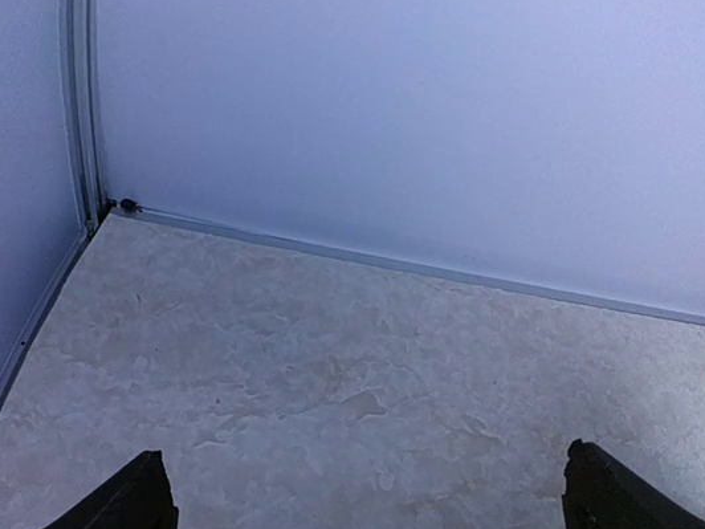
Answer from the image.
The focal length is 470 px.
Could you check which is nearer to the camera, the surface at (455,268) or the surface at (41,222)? The surface at (41,222).
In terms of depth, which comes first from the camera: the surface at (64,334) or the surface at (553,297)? The surface at (64,334).
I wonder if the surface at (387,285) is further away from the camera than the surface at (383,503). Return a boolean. True
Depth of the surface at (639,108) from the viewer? 44.8 centimeters.
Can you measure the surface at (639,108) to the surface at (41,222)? 68.7 centimeters.
